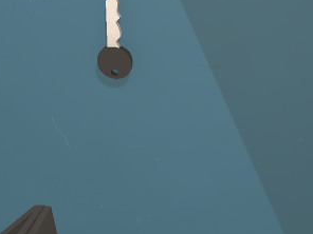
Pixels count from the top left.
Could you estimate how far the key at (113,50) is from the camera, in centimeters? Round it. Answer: That's 21 centimeters.
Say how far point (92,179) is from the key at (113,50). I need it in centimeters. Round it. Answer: Straight line: 9 centimeters.
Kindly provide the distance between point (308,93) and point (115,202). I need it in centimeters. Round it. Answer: Around 14 centimeters.
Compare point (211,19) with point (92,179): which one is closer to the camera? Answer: Point (211,19) sits closer.
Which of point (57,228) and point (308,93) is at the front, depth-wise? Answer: Point (308,93) sits closer.
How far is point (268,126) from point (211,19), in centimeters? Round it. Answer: 7 centimeters
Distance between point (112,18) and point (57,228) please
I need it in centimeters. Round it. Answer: roughly 16 centimeters
